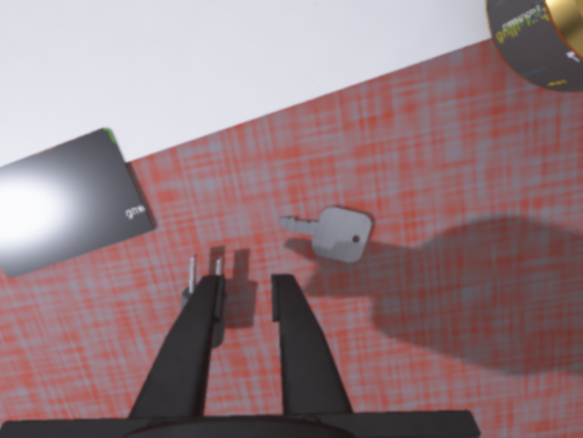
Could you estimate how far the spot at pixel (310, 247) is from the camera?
15.4 cm

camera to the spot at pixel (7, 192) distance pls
13.8 cm

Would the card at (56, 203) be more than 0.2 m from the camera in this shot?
Nope

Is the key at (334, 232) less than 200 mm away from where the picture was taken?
Yep

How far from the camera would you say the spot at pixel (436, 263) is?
15.8 cm

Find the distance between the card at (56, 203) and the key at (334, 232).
14.0 cm

